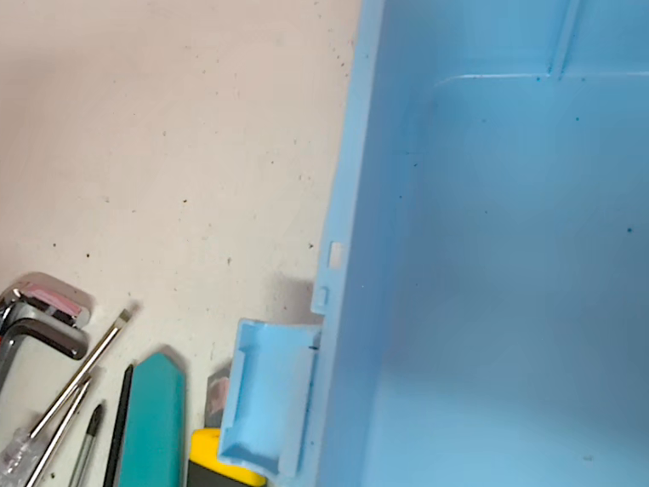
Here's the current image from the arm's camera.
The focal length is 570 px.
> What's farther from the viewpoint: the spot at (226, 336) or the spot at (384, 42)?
The spot at (226, 336) is more distant.
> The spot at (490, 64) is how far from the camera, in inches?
Close to 8.8 in.
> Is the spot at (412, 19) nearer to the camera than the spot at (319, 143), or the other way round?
The spot at (412, 19).
